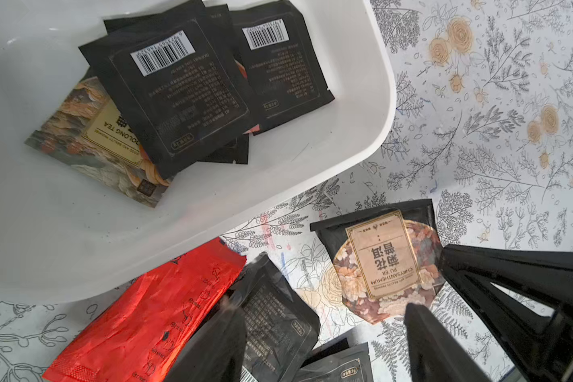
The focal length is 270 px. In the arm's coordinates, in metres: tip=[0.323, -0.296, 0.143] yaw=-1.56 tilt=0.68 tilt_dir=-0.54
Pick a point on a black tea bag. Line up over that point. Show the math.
Black tea bag: at (287, 82)
Spot straight below the gripper: (255, 249)
Error right in the image ≈ 0.021 m
Error up in the image ≈ 0.125 m
Image right, in the arm's axes = (cos(yaw), sin(yaw)) = (cos(-1.56), sin(-1.56)) = (0.011, -1.000)
Image up, in the arm's axes = (-sin(yaw), cos(yaw)) = (1.000, 0.011)
Move = error right * image right + error up * image up = 0.021 * (0.011, -1.000) + 0.125 * (1.000, 0.011) = (0.125, -0.020) m
New position = tip + move = (0.323, -0.296) + (0.125, -0.020) = (0.448, -0.316) m
Distance to move = sqrt(0.125^2 + (-0.020)^2) = 0.127 m
Lined up already (within 0.02 m)? 0.127 >= 0.02, so no
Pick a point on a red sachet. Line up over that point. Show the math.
Red sachet: at (116, 362)
Spot straight below the gripper: (255, 249)
Error right in the image ≈ -0.083 m
Error up in the image ≈ -0.047 m
Image right, in the arm's axes = (cos(yaw), sin(yaw)) = (cos(-1.56), sin(-1.56)) = (0.011, -1.000)
Image up, in the arm's axes = (-sin(yaw), cos(yaw)) = (1.000, 0.011)
Move = error right * image right + error up * image up = -0.083 * (0.011, -1.000) + (-0.047) * (1.000, 0.011) = (-0.048, 0.082) m
New position = tip + move = (0.323, -0.296) + (-0.048, 0.082) = (0.275, -0.214) m
Distance to move = sqrt((-0.048)^2 + 0.082^2) = 0.095 m
Lined up already (within 0.02 m)? 0.095 >= 0.02, so no
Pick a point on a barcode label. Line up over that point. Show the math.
Barcode label: at (169, 50)
Spot straight below the gripper: (255, 249)
Error right in the image ≈ -0.063 m
Error up in the image ≈ 0.128 m
Image right, in the arm's axes = (cos(yaw), sin(yaw)) = (cos(-1.56), sin(-1.56)) = (0.011, -1.000)
Image up, in the arm's axes = (-sin(yaw), cos(yaw)) = (1.000, 0.011)
Move = error right * image right + error up * image up = -0.063 * (0.011, -1.000) + 0.128 * (1.000, 0.011) = (0.127, 0.064) m
New position = tip + move = (0.323, -0.296) + (0.127, 0.064) = (0.450, -0.232) m
Distance to move = sqrt(0.127^2 + 0.064^2) = 0.142 m
Lined up already (within 0.02 m)? 0.142 >= 0.02, so no
